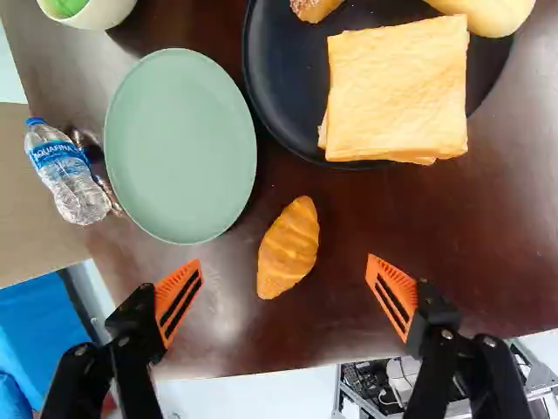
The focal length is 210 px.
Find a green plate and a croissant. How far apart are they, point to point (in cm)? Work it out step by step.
Green plate: pixel (180, 137), depth ≈ 29.1 cm
Croissant: pixel (288, 252), depth ≈ 23.3 cm
Offset across the image ≈ 21.2 cm
Depth offset = 29.1 − 23.3 = 5.8 cm
Distance = √(offset across the image² + depth offset²) = √(21.2² + 5.8²) = 22.0 cm
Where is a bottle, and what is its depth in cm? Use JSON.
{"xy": [61, 166], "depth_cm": 31.2}
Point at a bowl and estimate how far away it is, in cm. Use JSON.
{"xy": [99, 15], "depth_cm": 24.8}
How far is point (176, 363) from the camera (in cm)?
38.4
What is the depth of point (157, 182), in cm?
31.6
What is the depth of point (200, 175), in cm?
29.2
